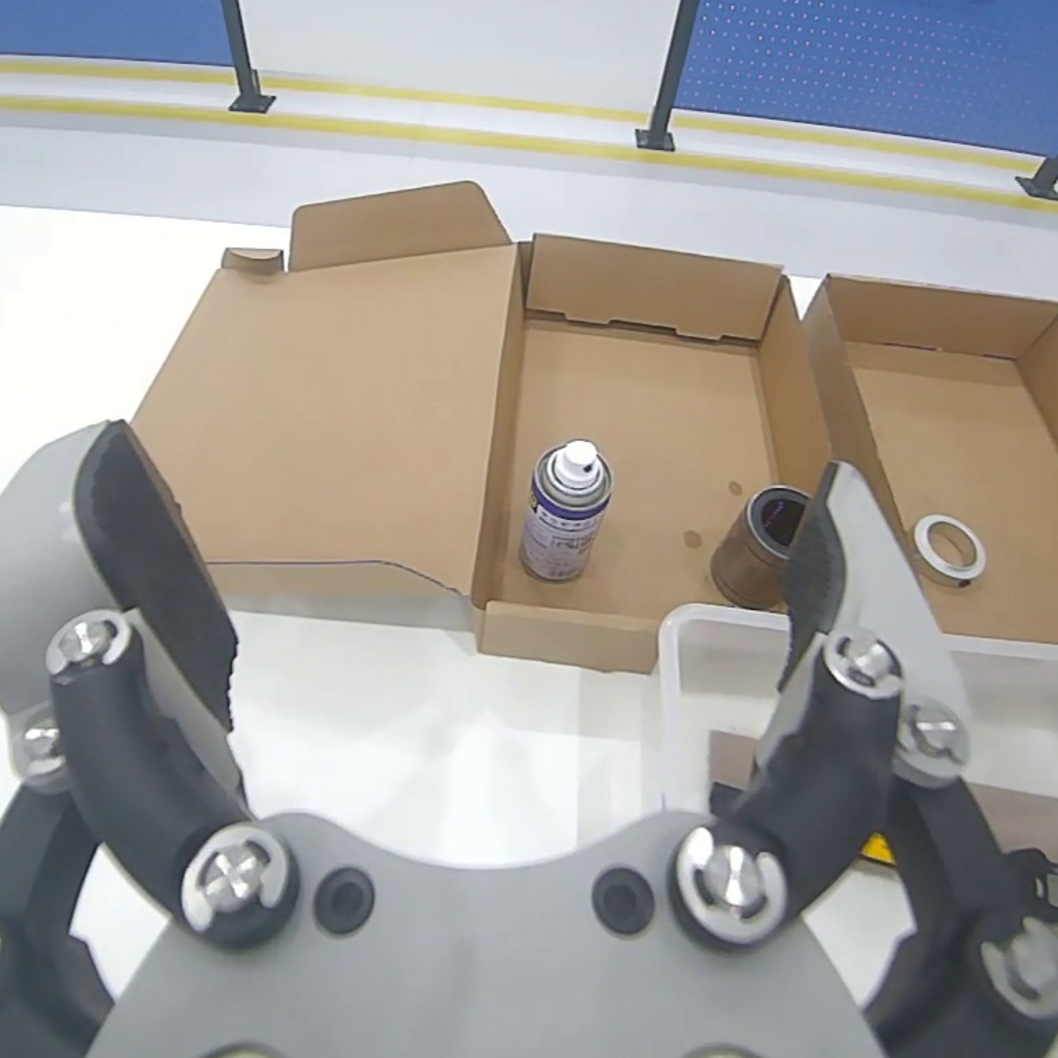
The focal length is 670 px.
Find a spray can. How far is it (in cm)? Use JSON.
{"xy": [573, 485], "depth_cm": 35.0}
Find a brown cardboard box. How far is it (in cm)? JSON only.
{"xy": [351, 414], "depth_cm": 44.9}
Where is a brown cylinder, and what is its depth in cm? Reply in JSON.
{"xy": [752, 552], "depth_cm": 38.5}
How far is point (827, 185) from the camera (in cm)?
227.0
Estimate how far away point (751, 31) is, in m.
2.126
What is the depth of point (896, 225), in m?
2.139
